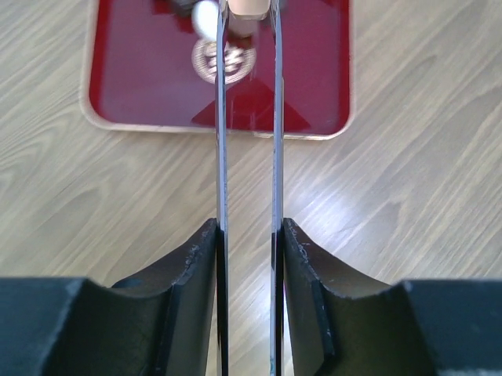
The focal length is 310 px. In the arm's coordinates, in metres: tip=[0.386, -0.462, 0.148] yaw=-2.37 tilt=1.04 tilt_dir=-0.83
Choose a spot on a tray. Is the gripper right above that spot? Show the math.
Tray: at (149, 70)
Where the gripper would land: (243, 232)
Gap right in the image ~ -0.089 m
Gap up in the image ~ 0.151 m
Image right, in the arm's axes = (cos(yaw), sin(yaw)) = (cos(-2.37), sin(-2.37)) = (-0.717, -0.697)
Image up, in the arm's axes = (-sin(yaw), cos(yaw)) = (0.697, -0.717)
Move = gap right * image right + gap up * image up = -0.089 * (-0.717, -0.697) + 0.151 * (0.697, -0.717) = (0.169, -0.046) m
Target = tip + move = (0.386, -0.462) + (0.169, -0.046) = (0.555, -0.508) m
Length of the move = sqrt(0.169**2 + (-0.046)**2) = 0.175 m
Lined up (within 0.02 m)? 0.175 >= 0.02, so no
